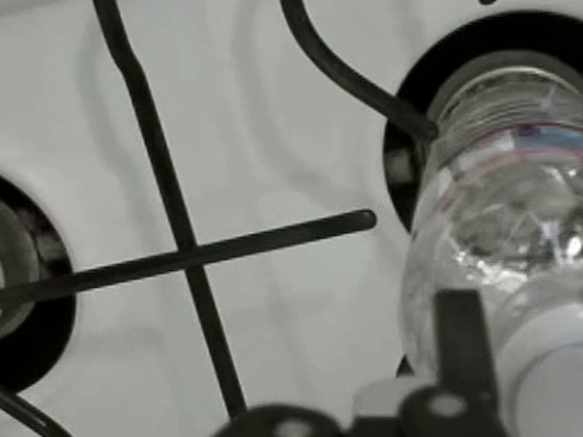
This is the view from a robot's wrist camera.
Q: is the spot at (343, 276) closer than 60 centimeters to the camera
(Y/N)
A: Y
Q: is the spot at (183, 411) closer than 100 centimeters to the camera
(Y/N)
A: Y
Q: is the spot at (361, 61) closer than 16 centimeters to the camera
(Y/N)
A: N
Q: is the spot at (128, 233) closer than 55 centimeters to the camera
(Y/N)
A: Y
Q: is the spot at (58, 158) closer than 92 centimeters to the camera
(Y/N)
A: Y
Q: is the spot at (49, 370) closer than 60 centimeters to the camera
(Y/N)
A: Y
